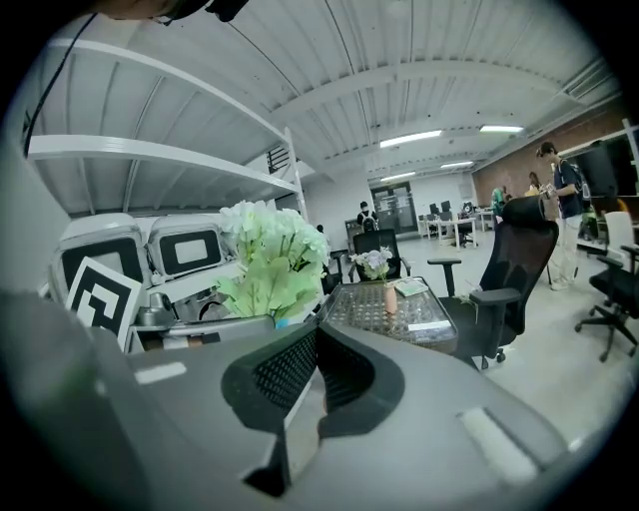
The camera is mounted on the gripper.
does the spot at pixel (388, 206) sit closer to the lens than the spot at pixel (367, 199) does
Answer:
nope
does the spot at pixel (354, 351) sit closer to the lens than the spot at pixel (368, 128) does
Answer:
yep
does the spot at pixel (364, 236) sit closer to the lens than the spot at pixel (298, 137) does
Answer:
yep
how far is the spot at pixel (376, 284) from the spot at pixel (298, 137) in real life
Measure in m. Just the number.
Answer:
2.80
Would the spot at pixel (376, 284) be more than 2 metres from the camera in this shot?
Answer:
nope
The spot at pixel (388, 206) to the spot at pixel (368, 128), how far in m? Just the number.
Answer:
3.15
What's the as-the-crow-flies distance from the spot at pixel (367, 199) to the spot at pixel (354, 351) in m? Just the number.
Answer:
4.80
